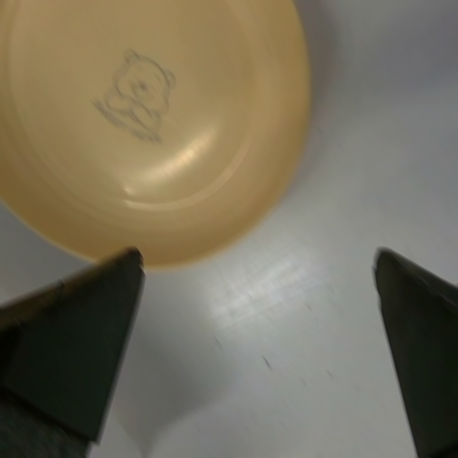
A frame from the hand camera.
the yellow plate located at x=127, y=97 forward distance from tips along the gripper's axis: 4 inches
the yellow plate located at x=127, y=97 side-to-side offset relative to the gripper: left: 3 inches
